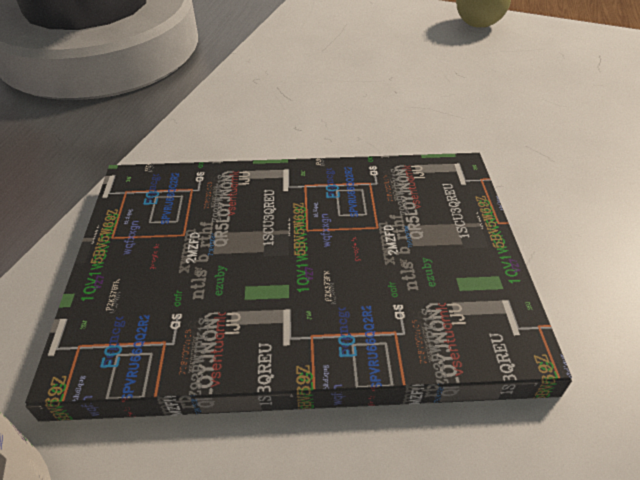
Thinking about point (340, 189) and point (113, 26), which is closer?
point (340, 189)

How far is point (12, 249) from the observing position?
260 mm

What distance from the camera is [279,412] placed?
0.199 meters

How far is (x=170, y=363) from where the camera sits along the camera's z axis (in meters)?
0.199

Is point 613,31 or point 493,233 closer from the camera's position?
point 493,233

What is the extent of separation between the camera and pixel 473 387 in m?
0.194

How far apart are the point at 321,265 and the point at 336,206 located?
0.124 ft

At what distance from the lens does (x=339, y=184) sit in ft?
0.880

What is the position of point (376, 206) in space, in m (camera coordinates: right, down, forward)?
(0.027, -0.016, 0.257)

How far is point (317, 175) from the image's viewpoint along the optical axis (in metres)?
0.273

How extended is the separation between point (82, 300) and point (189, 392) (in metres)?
0.065

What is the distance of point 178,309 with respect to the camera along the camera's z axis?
21.6 centimetres

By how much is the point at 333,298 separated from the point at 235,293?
40 millimetres

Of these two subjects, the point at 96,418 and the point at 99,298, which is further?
the point at 99,298

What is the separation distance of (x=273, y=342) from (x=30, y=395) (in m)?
0.088

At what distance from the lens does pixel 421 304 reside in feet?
0.712

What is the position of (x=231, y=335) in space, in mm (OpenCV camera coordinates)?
(-34, 37, 207)

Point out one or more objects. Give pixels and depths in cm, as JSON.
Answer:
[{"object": "book", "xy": [296, 292], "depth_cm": 22.1}]
